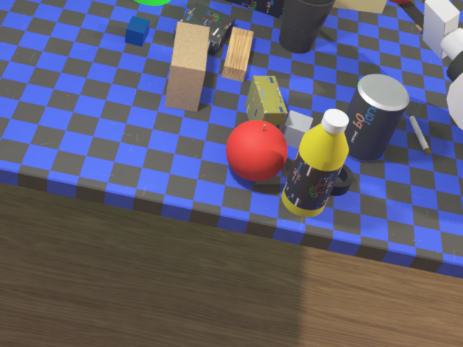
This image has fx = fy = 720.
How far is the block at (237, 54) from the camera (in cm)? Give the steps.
Actual span ≈ 3.4 cm
Edges: (227, 52), (248, 56)
Span in pixels = √((248 − 227)² + (56 − 52)²) = 21 px
Distance = focal length × actual span / span in pixels = 720 × 3.4 / 21 = 116.6 cm
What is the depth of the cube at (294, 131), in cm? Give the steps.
Actual span ≈ 4.8 cm
Edges: (289, 145), (301, 114)
Span in pixels = √((301 − 289)² + (145 − 114)²) = 33 px
Distance = focal length × actual span / span in pixels = 720 × 4.8 / 33 = 104.7 cm
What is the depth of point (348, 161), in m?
1.049
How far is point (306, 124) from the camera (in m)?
1.033
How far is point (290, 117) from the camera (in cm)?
103.7
